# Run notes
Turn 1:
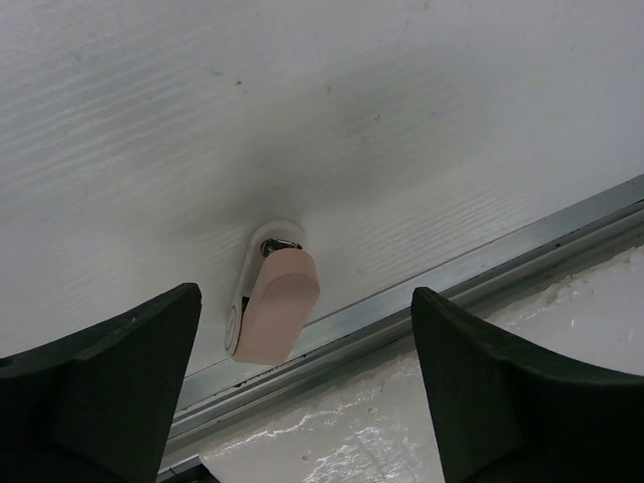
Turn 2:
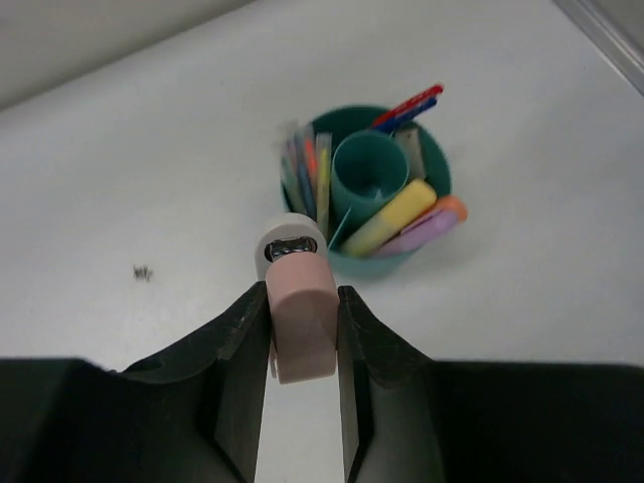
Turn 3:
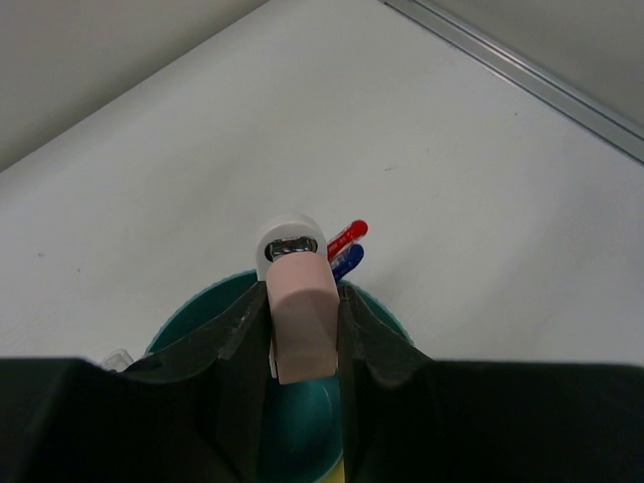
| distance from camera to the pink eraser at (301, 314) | 117 mm |
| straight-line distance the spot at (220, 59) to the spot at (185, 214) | 176 mm |
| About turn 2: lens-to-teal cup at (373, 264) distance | 333 mm |
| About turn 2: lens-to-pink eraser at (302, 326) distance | 121 mm |
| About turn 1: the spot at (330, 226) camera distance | 181 mm |
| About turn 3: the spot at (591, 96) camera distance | 464 mm |
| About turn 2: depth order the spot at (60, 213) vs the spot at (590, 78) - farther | the spot at (590, 78) |
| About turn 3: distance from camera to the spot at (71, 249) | 307 mm |
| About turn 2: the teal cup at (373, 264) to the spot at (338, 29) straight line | 330 mm |
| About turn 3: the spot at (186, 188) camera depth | 335 mm |
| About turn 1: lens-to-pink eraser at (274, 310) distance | 152 mm |
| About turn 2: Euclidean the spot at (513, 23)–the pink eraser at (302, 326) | 557 mm |
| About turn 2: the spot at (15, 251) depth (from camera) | 407 mm |
